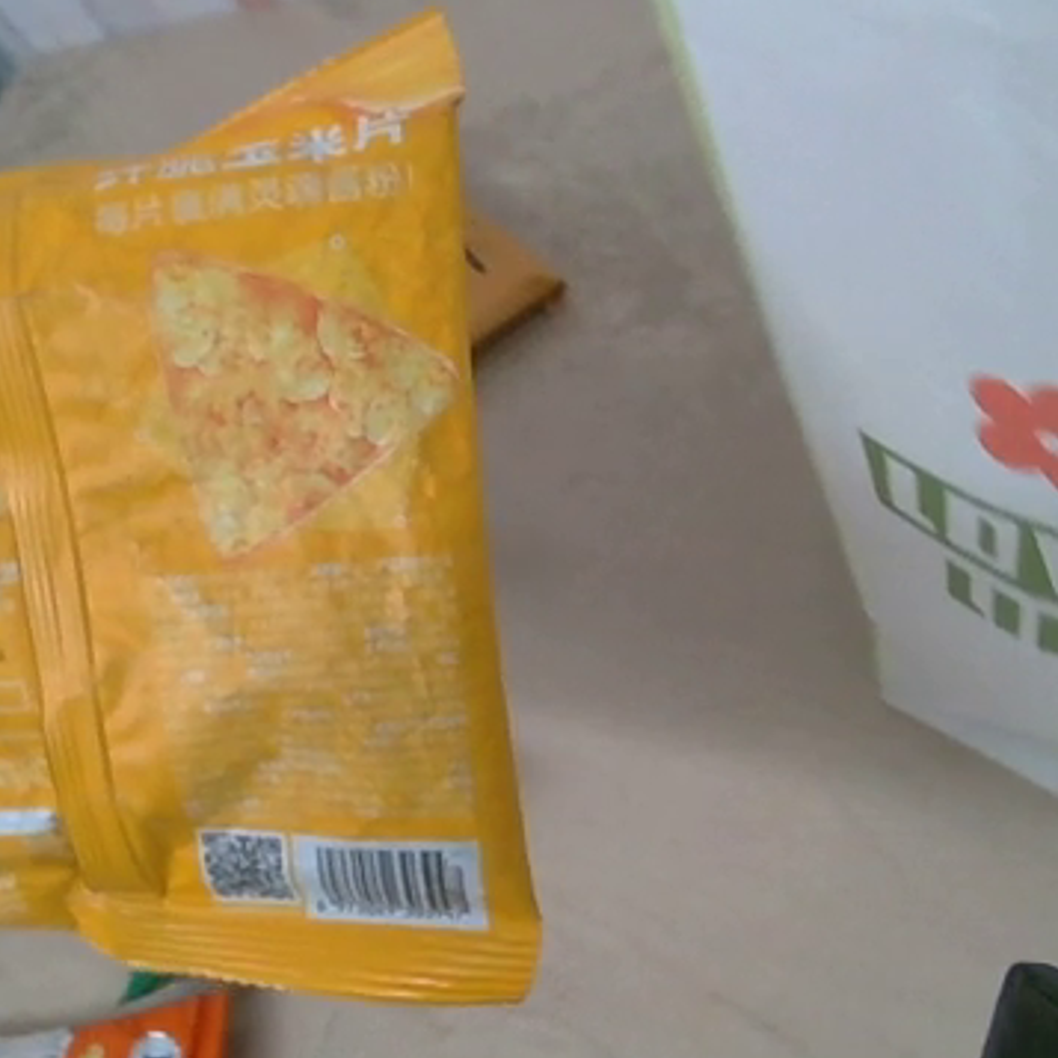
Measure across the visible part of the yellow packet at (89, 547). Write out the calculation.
Physical size ≈ 13.2 cm
Opposite edges: (54, 171), (128, 961)
Size in pixels = √((128 - 54)² + (961 - 171)²) = 793 px
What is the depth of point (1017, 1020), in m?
0.089
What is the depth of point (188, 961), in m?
0.205
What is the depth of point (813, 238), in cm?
16.7
